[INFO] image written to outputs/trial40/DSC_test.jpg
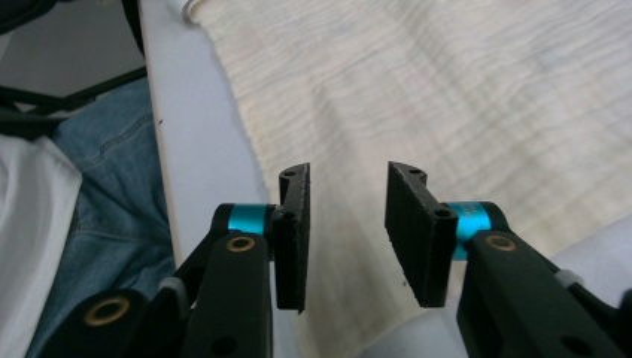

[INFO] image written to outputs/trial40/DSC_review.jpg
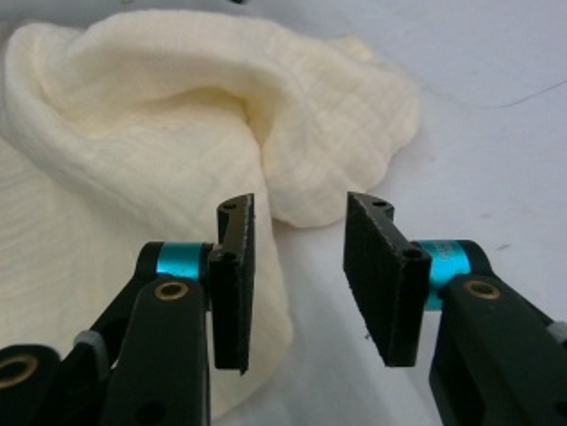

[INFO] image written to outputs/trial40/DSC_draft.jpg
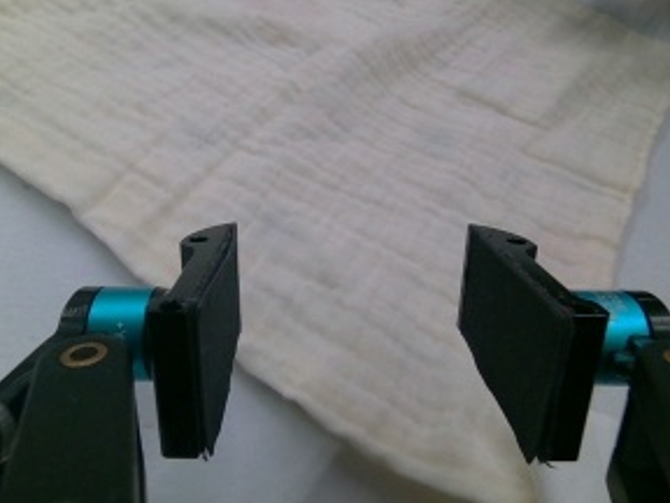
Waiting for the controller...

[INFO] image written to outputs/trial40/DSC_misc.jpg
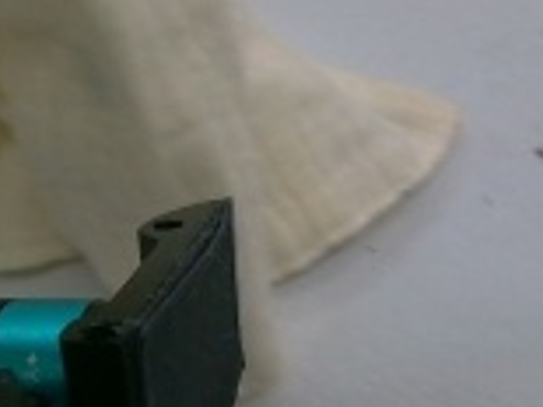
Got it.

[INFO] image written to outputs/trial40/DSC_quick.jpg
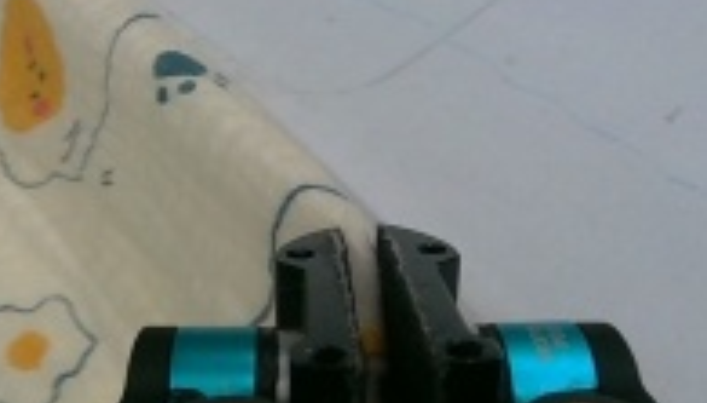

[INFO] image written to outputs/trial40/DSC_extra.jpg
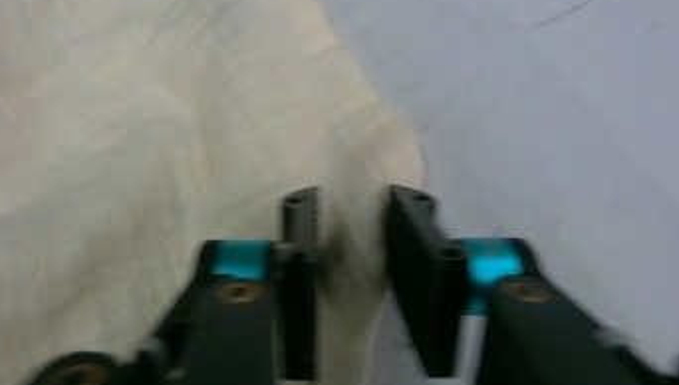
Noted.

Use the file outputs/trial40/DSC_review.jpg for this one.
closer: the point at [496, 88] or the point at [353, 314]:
point at [353, 314]
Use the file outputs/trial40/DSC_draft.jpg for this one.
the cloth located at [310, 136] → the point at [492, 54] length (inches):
4.9
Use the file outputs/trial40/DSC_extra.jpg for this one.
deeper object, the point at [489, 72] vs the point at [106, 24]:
point at [106, 24]
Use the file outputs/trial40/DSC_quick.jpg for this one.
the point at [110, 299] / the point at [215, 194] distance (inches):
1.5
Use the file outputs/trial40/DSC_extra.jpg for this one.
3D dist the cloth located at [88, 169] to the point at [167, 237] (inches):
1.4
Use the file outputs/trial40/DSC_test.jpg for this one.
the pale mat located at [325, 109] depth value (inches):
6.6
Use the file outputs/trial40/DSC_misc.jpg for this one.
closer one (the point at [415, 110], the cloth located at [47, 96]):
cloth located at [47, 96]
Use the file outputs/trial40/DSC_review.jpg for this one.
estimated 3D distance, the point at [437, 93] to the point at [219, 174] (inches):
5.1
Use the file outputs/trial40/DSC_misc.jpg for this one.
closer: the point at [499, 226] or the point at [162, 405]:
point at [162, 405]
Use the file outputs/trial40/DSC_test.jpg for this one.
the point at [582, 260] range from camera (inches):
4.2
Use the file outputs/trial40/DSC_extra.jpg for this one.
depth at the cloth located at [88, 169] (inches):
4.7
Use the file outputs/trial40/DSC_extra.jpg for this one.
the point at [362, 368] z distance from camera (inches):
3.5
